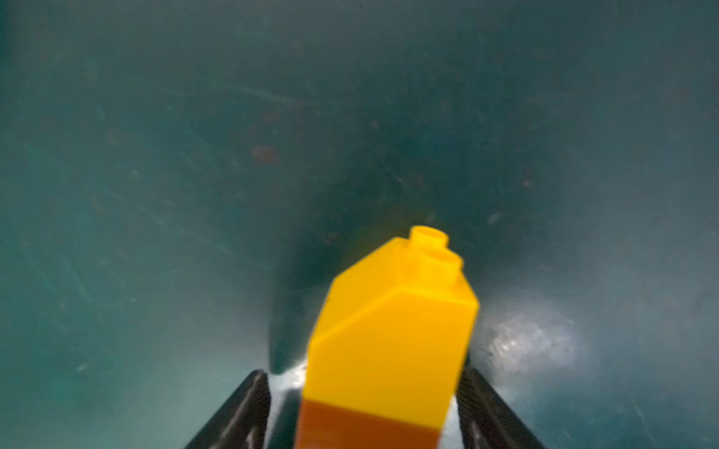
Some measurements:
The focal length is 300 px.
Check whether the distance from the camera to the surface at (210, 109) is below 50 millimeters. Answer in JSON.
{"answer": false}
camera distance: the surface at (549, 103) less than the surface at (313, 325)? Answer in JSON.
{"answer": true}
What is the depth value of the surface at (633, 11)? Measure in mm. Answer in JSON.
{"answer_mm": 72}
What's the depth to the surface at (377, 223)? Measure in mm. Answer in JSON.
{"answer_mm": 90}
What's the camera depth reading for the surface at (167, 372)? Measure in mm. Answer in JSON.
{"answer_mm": 108}
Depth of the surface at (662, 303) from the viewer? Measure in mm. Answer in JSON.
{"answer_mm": 88}
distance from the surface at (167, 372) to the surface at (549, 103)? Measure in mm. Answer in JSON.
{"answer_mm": 148}
